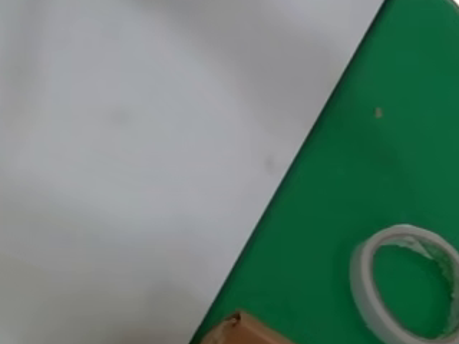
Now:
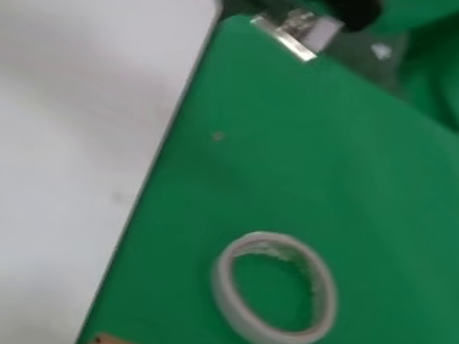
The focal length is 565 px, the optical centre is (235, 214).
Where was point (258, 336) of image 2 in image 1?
[389, 335]
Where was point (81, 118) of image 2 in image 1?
[245, 75]
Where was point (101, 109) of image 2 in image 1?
[266, 68]
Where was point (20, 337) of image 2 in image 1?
[160, 292]
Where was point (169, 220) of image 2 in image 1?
[317, 196]
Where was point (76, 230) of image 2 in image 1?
[225, 192]
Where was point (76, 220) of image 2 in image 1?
[227, 182]
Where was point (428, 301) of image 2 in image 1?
out of view
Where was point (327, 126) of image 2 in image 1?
out of view
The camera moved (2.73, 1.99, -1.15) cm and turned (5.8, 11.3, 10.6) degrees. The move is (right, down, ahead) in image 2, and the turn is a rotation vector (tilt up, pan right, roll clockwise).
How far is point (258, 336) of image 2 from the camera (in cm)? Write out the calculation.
In image 1: (389, 335)
Lens distortion: small
Without the rotation = (389, 335) rotated by (-5.8, -11.3, -10.6) degrees = (301, 370)
Disparity in x = 301 - 258 = 43 px
Pixels from centre = 301 - 235 = 66 px
Depth = (focal length * move right - pixels from centre * move ahead) / disparity = (565 * 2.73 - 66 * (-1.15)) / 43 = (1542.45 - (-75.9)) / 43 = 1618.35 / 43 = 37.6 cm
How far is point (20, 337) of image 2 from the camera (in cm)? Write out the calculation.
In image 1: (160, 292)
Lens distortion: small
Without the rotation = (160, 292) rotated by (-5.8, -11.3, -10.6) degrees = (62, 380)
Disparity in y = 380 - 337 = 43 px
Pixels from centre = 380 - 214 = 166 px
Depth = (focal length * move down - pixels from centre * move ahead) / disparity = (565 * 1.99 - 166 * (-1.15)) / 43 = (1124.35 - (-190.9)) / 43 = 1315.25 / 43 = 30.6 cm
